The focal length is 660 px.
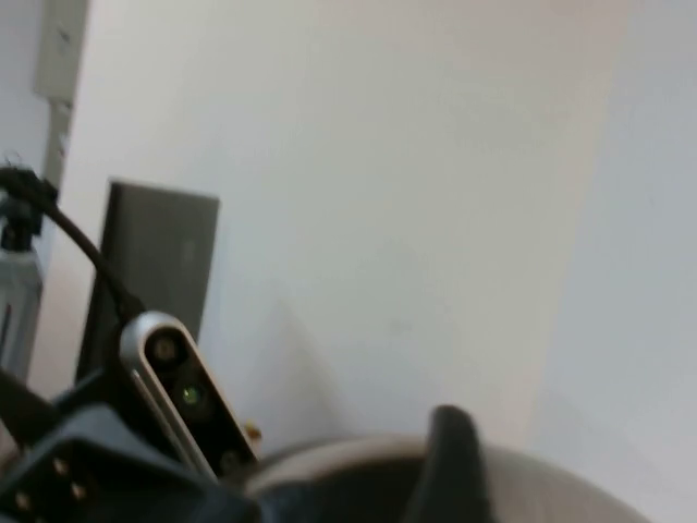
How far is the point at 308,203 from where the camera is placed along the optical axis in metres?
1.122

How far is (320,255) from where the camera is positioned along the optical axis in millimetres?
1145

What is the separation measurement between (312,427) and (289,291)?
0.265 metres

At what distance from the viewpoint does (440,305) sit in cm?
121.8

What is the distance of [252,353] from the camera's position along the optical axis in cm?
115.3

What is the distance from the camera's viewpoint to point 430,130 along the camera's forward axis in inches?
44.52

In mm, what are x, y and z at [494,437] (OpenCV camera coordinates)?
(289, 315, 1293)

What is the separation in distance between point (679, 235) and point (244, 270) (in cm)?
67.2

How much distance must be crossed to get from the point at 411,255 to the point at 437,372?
232 mm

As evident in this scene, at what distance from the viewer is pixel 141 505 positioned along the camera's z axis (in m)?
0.142

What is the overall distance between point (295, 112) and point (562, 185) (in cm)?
50.4

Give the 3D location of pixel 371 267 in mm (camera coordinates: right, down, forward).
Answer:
(45, -15, 1173)

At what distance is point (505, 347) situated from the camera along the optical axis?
126.7 cm

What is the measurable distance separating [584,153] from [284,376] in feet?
2.197

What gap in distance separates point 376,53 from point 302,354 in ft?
1.726

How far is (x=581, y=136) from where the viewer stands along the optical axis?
3.875ft

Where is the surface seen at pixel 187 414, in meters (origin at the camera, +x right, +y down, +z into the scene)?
(-0.063, 0.055, 0.263)

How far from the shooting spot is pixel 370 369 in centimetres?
121.2
